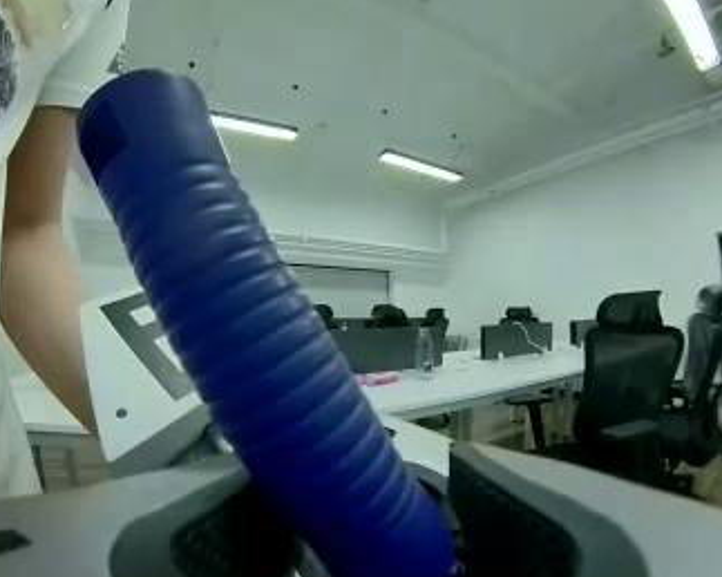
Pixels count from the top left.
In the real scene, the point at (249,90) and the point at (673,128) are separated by 4.66 m, point to point.
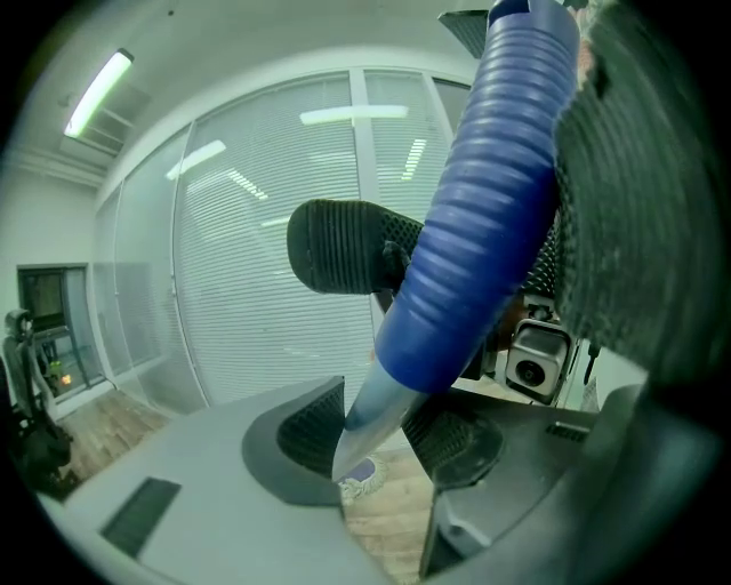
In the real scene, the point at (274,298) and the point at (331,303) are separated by 0.30 m, point to point.
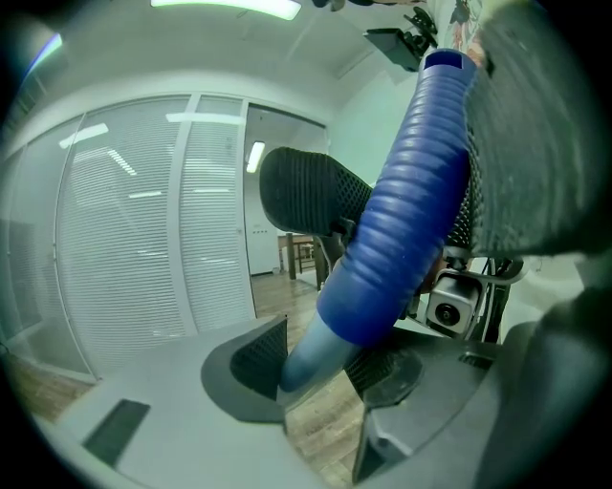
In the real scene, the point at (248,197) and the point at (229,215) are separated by 4.00 m, point to point.
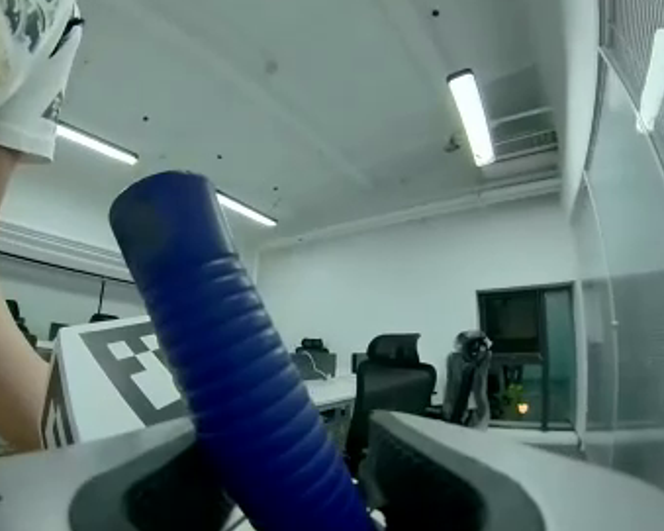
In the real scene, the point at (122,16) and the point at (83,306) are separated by 3.66 m, point to point.
